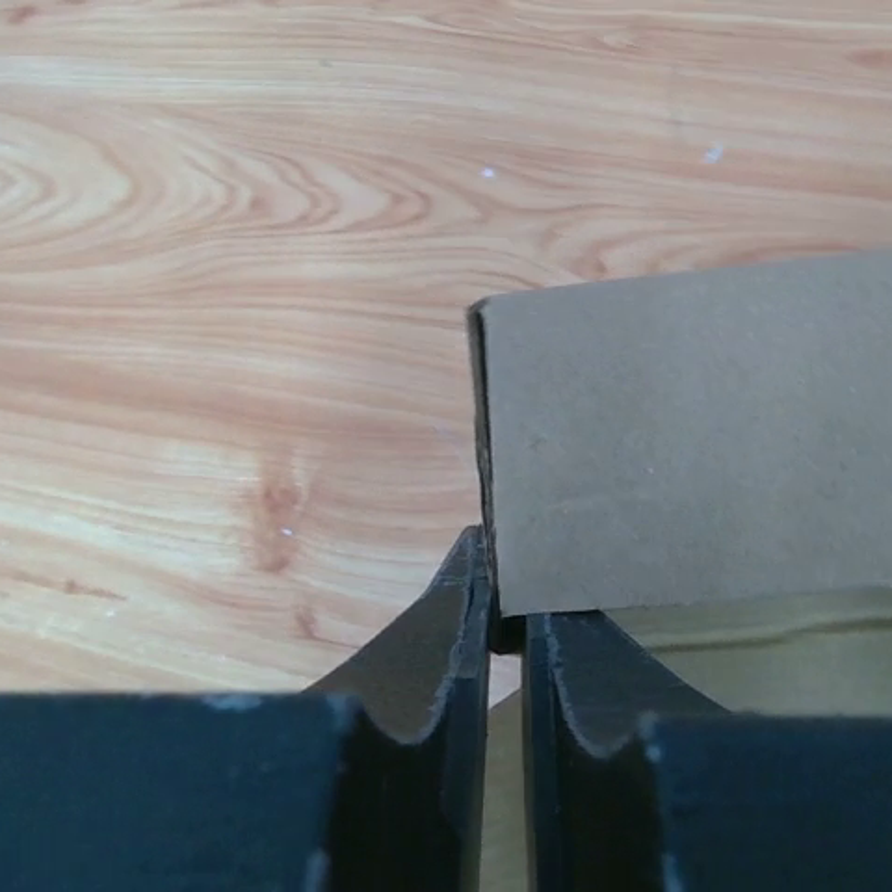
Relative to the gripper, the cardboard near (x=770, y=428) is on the right.
